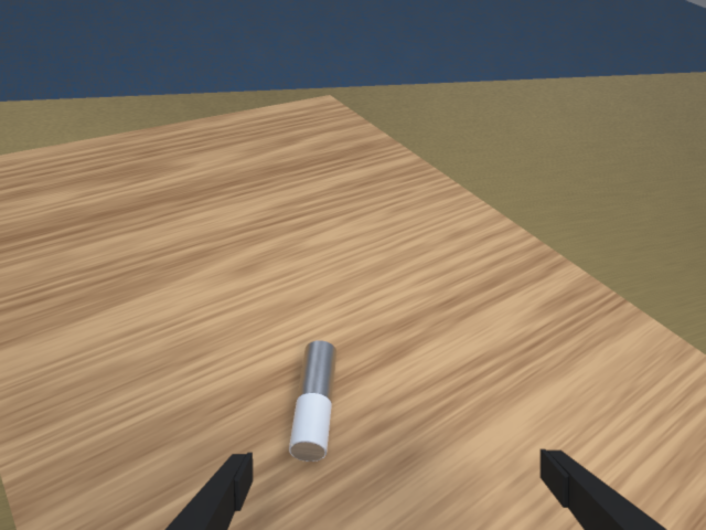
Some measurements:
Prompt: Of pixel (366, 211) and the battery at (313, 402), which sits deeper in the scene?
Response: I think pixel (366, 211).

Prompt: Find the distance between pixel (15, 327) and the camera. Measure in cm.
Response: It's 24.1 centimeters away.

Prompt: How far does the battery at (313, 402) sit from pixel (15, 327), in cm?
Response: Looks like 13.9 centimeters.

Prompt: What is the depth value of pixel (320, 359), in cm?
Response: Somewhere near 23.0 centimeters.

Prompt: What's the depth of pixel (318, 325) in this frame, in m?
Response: Close to 0.264 meters.

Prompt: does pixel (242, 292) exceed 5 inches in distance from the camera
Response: yes

